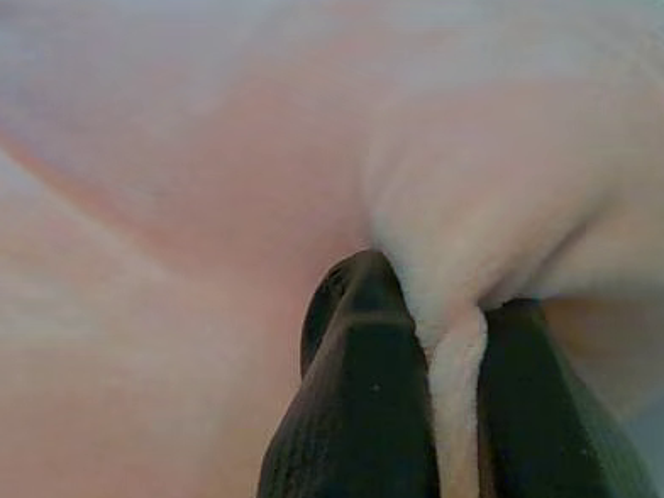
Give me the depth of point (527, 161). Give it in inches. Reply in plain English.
The range from the camera to point (527, 161) is 3.3 in.

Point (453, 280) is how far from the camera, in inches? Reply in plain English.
The depth of point (453, 280) is 2.9 in.

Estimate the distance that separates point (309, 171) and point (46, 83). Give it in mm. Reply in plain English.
The 3D distance between point (309, 171) and point (46, 83) comes to 68 mm.

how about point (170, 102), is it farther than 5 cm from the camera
Yes

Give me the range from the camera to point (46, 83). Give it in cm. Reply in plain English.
The camera sees point (46, 83) at a depth of 14.4 cm.

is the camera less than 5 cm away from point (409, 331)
No

